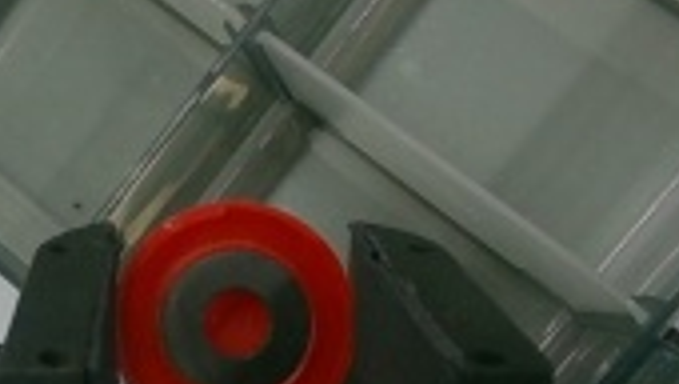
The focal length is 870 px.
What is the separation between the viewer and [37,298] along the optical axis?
0.258ft

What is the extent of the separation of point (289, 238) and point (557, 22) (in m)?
0.086

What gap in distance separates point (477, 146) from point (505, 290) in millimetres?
25

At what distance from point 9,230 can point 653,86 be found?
0.115 meters

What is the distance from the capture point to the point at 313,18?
0.465 feet

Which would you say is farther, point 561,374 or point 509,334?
point 561,374

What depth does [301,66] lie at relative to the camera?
0.117 meters

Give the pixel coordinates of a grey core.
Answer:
(233, 326)

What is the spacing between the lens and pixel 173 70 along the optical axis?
16.2cm

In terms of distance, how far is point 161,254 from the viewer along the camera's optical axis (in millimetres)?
87

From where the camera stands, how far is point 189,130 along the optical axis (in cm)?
12.3

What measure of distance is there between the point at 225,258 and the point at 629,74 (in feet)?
0.305

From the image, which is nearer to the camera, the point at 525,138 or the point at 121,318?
the point at 121,318

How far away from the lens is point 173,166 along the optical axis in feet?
0.408

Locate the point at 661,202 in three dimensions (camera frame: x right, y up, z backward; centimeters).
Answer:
(5.1, -0.2, -15.3)

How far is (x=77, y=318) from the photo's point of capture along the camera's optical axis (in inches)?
2.97

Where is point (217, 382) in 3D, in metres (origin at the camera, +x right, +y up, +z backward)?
(-0.013, -0.020, -0.088)

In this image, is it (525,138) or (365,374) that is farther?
(525,138)
